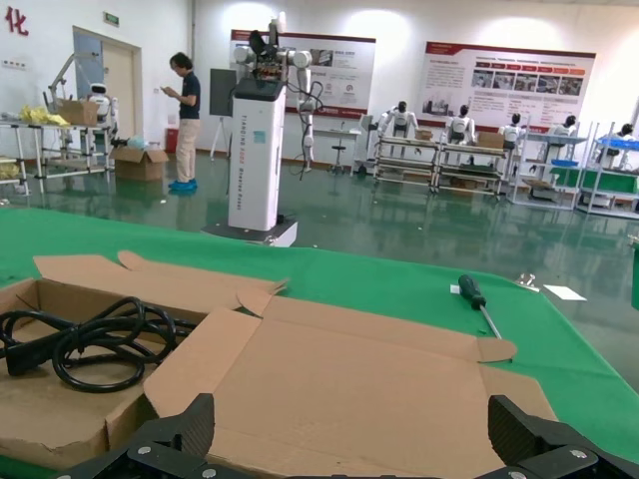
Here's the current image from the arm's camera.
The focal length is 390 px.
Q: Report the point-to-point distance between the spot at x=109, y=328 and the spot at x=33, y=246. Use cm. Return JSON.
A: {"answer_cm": 45}
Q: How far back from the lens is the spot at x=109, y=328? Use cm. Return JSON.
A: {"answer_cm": 38}
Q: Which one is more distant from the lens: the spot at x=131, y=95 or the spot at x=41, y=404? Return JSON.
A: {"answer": "spot at x=131, y=95"}
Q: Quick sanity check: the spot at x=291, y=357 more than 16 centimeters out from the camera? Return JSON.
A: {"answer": true}
